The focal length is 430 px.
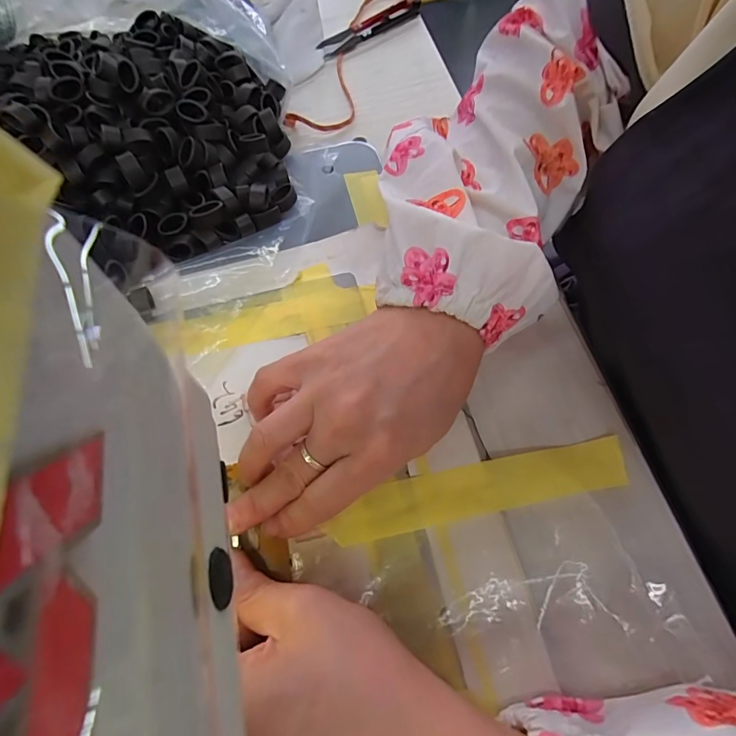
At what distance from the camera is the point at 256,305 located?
0.875 feet

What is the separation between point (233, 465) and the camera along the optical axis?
232 millimetres

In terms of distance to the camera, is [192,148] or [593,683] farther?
[192,148]

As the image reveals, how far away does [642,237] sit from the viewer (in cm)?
18.4

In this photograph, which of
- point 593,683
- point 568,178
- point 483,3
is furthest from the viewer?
point 483,3

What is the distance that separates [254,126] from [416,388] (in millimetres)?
229

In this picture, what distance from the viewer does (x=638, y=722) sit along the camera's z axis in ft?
0.500

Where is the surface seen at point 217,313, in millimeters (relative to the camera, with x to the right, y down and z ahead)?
(-94, -35, 266)

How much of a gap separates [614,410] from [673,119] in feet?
0.460

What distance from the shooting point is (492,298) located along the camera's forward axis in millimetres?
188

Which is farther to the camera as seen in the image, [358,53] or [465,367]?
[358,53]

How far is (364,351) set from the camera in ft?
0.639

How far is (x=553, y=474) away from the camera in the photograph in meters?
0.221

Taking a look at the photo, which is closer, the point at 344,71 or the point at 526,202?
the point at 526,202

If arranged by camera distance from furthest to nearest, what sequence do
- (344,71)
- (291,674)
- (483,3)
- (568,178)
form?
(483,3) > (344,71) > (568,178) > (291,674)

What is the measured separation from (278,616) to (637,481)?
0.178 metres

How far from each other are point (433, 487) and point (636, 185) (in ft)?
0.546

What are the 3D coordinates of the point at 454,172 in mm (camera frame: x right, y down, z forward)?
(42, -96, 208)

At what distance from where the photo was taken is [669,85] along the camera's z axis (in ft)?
0.600

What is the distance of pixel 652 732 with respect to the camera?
148mm

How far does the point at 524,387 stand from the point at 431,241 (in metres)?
0.108

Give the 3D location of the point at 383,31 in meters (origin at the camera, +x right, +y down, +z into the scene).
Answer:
(0.014, -0.301, 0.369)

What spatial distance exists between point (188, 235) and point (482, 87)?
0.638 feet
